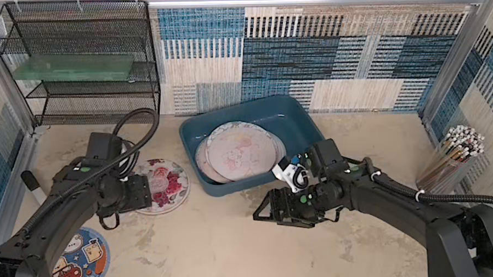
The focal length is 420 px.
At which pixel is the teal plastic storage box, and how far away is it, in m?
(300, 133), 1.172 m
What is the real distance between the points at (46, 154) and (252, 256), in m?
0.652
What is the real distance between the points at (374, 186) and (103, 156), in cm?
45.2
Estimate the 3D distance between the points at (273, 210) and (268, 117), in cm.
44.1
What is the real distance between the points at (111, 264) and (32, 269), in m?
0.504
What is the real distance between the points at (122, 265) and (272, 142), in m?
0.501
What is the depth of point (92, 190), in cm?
63.4
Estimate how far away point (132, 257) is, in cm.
96.0
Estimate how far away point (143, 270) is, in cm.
94.7
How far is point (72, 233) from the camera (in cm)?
58.1
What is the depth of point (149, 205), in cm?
83.5
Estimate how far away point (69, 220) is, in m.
0.567
